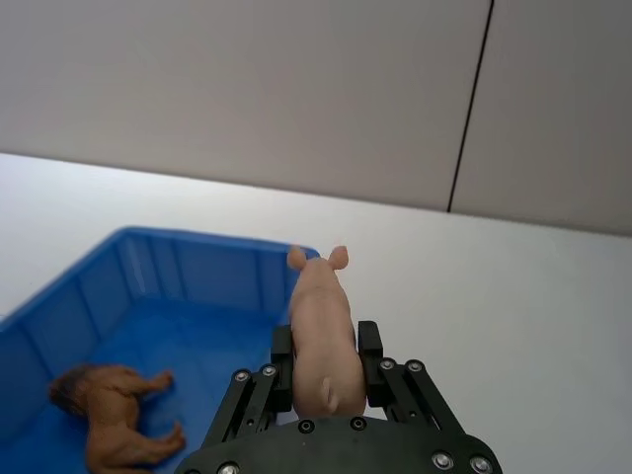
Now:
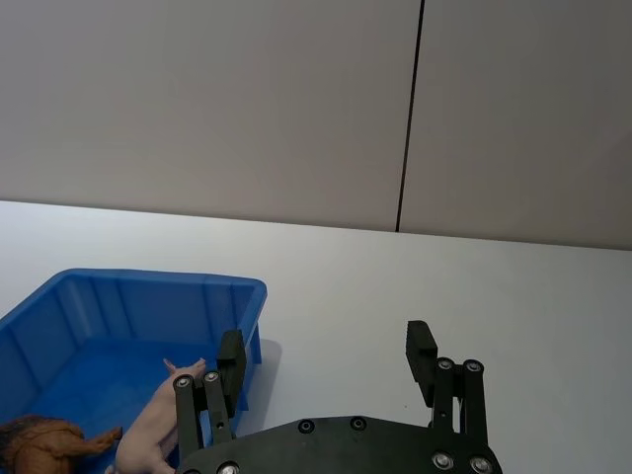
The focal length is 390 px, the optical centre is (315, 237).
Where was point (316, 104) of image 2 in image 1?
[375, 74]
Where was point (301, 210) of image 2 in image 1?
[350, 185]
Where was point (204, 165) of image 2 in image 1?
[256, 133]
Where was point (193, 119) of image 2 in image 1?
[247, 86]
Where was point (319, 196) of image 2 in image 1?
[370, 170]
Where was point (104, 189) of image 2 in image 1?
[157, 153]
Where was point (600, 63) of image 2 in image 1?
out of view
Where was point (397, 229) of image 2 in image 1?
[449, 209]
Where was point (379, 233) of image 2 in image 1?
[430, 213]
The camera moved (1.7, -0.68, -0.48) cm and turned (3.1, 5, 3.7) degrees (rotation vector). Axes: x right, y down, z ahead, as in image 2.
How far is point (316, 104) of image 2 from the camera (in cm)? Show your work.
Same point in image 1: (375, 74)
Lens distortion: small
Corrected for the turn = (375, 74) rotated by (-3.1, -5, -3.7) degrees = (330, 97)
Parallax in x = 330 − 316 = 14 px
Pixels from centre = 330 − 315 = 15 px
Depth = (focal length × move right − pixels from centre × move ahead) / parallax = (390 × 1.7 − 15 × (-0.48)) / 14 = (663 − (-7.2)) / 14 = 670.2 / 14 = 47.9 cm
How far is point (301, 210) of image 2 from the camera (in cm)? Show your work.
Same point in image 1: (350, 185)
Lens distortion: small
Corrected for the turn = (350, 185) rotated by (-3.1, -5, -3.7) degrees = (313, 205)
Parallax in x = 313 − 301 = 12 px
Pixels from centre = 313 − 315 = -2 px
Depth = (focal length × move right − pixels from centre × move ahead) / parallax = (390 × 1.7 − (-2) × (-0.48)) / 12 = (663 − 0.96) / 12 = 662.04 / 12 = 55.2 cm
